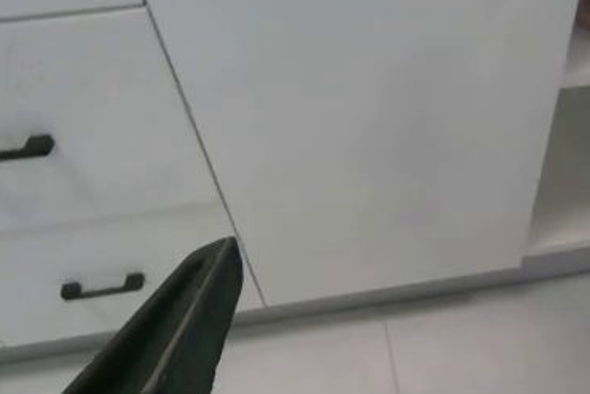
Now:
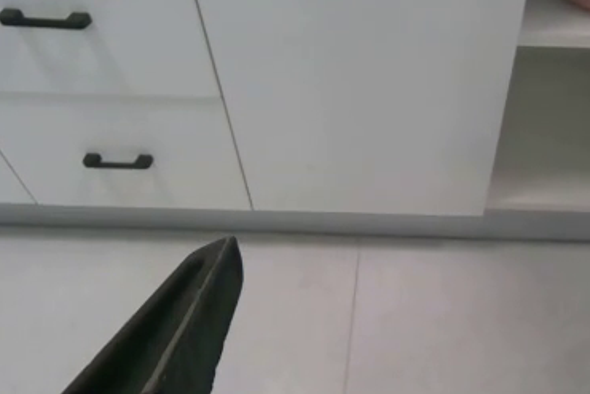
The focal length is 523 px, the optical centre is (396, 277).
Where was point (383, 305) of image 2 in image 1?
[429, 383]
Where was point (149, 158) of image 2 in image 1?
[139, 277]
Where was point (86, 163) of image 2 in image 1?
[65, 295]
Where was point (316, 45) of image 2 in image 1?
[331, 126]
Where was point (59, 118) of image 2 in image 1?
[25, 254]
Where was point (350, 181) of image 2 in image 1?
[374, 258]
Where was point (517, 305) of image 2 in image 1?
[570, 353]
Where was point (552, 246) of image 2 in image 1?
[585, 277]
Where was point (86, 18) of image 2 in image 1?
[48, 141]
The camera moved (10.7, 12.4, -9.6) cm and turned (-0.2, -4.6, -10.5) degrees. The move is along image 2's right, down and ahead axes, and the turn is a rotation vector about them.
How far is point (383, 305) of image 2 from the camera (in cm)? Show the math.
Match in image 1: (429, 383)
Lens distortion: small
Corrected for the turn = (429, 383) rotated by (0.2, 4.6, 10.5) degrees = (451, 390)
Shift in y = 390 - 305 = 85 px
Pixels from centre = 390 - 277 = 113 px
Depth = (focal length · move down - pixels from centre · move ahead) / shift = (523 · 12.4 - 113 · (-9.6)) / 85 = (6485.2 - (-1084.8)) / 85 = 7570 / 85 = 89.1 cm
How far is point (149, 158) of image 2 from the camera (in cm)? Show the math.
Match in image 1: (139, 277)
Lens distortion: small
Corrected for the turn = (139, 277) rotated by (0.2, 4.6, 10.5) degrees = (193, 234)
Shift in y = 234 - 158 = 76 px
Pixels from centre = 234 - 277 = -43 px
Depth = (focal length · move down - pixels from centre · move ahead) / shift = (523 · 12.4 - (-43) · (-9.6)) / 76 = (6485.2 - 412.8) / 76 = 6072.4 / 76 = 79.9 cm
